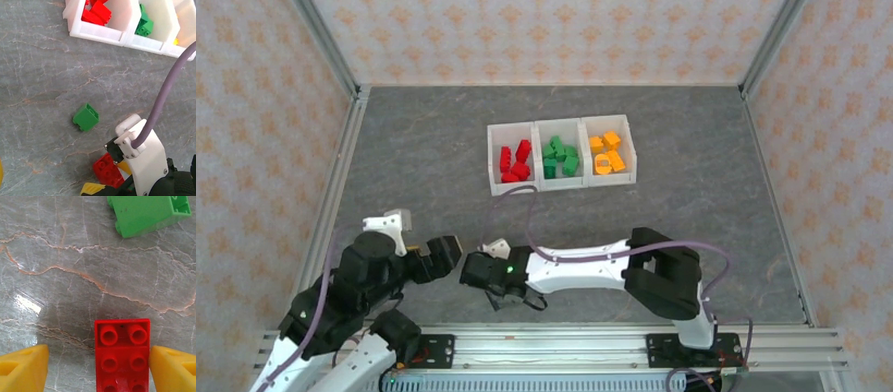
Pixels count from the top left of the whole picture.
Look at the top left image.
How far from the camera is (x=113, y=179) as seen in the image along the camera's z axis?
307 mm

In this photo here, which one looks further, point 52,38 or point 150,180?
point 52,38

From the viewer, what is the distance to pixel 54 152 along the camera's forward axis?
0.947ft

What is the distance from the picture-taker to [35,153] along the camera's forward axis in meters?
0.273

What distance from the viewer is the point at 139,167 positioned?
7.73 inches

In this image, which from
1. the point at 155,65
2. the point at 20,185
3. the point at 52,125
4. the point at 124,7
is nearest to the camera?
the point at 20,185

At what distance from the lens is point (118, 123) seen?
36.8 centimetres

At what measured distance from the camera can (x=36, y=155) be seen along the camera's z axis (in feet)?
0.897

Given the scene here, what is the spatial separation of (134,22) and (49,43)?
0.556ft

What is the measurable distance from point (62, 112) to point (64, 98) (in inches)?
0.98

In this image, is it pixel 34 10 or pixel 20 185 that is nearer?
pixel 20 185

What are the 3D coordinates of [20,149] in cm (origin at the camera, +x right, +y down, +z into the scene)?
(-10.7, 7.1, 26.5)

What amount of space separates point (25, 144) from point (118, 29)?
11.02 inches

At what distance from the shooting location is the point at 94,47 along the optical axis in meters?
0.390

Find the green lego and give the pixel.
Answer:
(85,117)

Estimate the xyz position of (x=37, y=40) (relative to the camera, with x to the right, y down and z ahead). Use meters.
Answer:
(-0.104, -0.099, 0.325)

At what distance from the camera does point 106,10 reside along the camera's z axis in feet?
1.276

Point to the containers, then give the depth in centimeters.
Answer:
(100, 31), 35.4 centimeters

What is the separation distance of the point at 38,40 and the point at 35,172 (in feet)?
0.695
